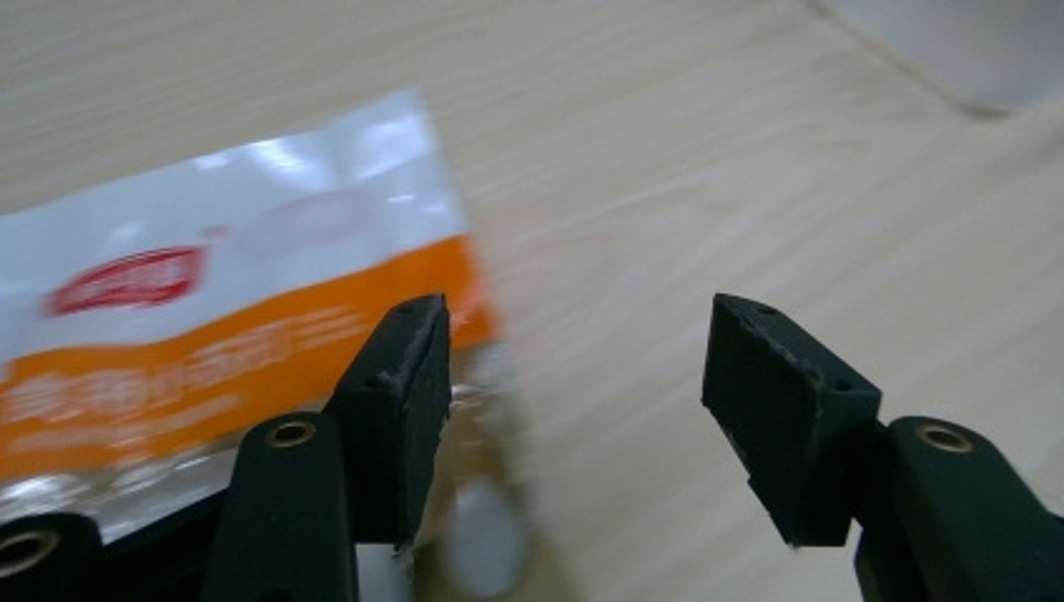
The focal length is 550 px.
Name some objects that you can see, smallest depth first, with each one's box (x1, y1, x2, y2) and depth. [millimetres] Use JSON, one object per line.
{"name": "orange white snack bag", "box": [0, 93, 494, 539], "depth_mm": 161}
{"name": "white container", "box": [813, 0, 1064, 110], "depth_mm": 282}

